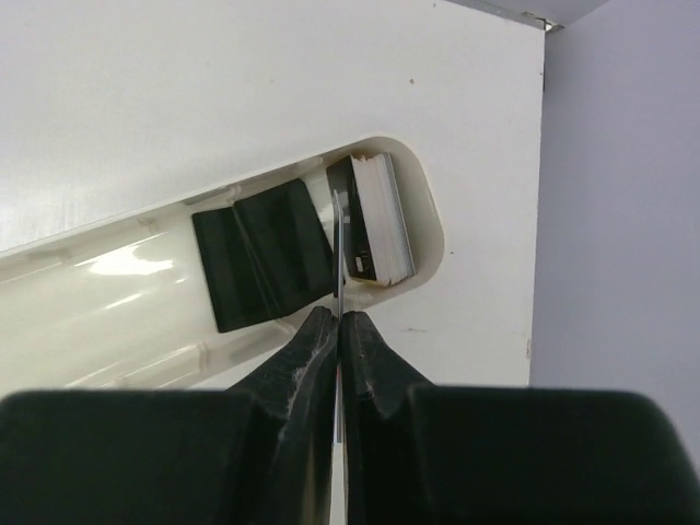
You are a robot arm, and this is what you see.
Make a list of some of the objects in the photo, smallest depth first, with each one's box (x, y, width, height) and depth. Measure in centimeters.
- white plastic tray: [0, 137, 444, 258]; 28.6 cm
- black wallet: [192, 180, 142, 152]; 29.9 cm
- stack of cards: [327, 153, 89, 134]; 31.3 cm

